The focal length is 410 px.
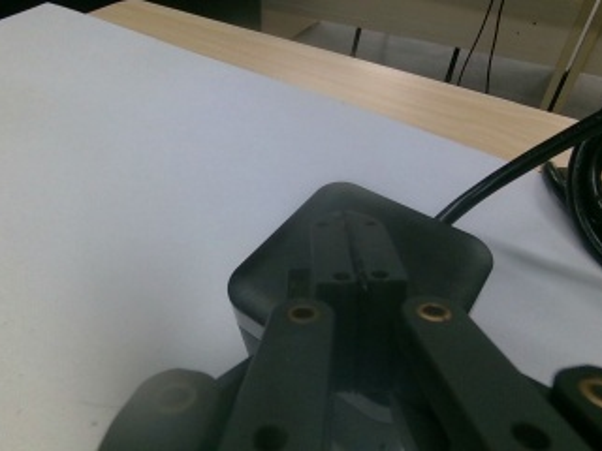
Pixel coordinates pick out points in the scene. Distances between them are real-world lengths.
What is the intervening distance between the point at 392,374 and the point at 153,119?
254 millimetres

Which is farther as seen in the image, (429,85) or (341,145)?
(429,85)

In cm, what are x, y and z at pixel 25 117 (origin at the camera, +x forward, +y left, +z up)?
(28.9, 19.5, 7.6)

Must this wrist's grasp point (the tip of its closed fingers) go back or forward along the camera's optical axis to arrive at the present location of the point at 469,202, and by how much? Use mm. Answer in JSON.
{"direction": "forward", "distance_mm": 52}

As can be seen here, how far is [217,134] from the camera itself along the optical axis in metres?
0.262

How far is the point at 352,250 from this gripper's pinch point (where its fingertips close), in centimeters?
2.2

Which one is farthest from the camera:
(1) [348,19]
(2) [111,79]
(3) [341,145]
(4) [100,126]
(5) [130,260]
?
(1) [348,19]

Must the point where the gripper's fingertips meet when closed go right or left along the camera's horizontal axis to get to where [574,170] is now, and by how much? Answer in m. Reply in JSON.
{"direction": "right", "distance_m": 0.116}

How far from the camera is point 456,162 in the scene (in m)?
0.231

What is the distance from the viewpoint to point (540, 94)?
1.317m

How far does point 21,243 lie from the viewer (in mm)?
207

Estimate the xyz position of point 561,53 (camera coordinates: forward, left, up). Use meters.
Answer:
(1.110, -0.718, 0.474)

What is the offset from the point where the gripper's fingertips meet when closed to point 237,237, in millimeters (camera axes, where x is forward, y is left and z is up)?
(89, 41, 2)

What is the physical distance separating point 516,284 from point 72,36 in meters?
0.422

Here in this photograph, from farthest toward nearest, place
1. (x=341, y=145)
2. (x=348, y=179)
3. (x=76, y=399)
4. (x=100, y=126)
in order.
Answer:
(x=100, y=126) → (x=341, y=145) → (x=348, y=179) → (x=76, y=399)

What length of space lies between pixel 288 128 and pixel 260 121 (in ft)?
0.069

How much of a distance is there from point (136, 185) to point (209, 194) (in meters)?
0.045

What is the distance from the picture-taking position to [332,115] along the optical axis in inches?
10.64

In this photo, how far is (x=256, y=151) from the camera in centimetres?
24.8

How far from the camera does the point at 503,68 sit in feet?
4.526

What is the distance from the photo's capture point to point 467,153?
237mm

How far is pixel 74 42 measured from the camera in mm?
372

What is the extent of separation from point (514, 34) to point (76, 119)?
1.246 m

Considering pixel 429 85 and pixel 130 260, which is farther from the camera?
pixel 429 85

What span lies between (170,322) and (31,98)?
0.243 meters

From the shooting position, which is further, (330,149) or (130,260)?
(330,149)

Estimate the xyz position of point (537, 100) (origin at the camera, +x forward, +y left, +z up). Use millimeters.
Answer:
(1305, -764, 405)
